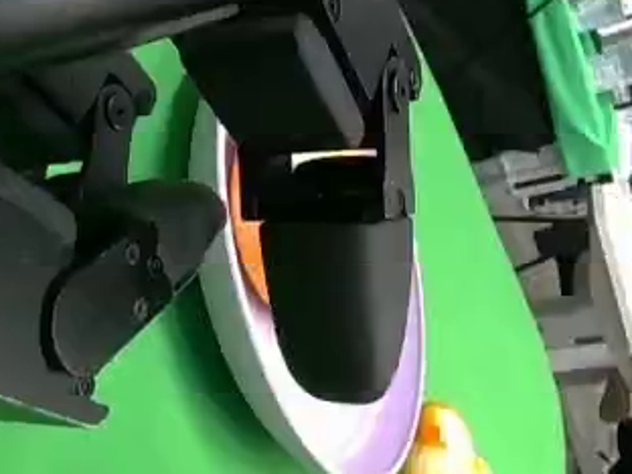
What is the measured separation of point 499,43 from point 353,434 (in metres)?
0.75

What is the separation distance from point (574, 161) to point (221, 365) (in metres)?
0.88

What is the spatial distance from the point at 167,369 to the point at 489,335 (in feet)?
1.38

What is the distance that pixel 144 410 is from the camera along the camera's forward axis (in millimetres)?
239

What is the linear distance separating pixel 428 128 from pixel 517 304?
0.24 meters

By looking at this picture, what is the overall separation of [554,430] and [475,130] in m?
0.44

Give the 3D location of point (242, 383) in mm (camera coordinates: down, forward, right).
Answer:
(49, 266, -24)

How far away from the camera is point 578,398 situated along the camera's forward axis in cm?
354.8

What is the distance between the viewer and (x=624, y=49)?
1041mm

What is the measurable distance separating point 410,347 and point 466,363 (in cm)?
16.7

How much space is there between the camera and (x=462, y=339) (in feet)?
1.84

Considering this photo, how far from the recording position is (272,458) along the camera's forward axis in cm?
30.2

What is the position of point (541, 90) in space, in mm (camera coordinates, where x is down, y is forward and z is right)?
(-190, 1024, 290)

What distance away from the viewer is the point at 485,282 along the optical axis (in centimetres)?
65.5

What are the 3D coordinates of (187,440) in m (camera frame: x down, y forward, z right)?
(0.065, 0.256, -0.041)

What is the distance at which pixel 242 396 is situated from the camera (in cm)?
29.0

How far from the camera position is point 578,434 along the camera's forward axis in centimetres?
365.4

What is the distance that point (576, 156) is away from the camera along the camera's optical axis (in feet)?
3.48
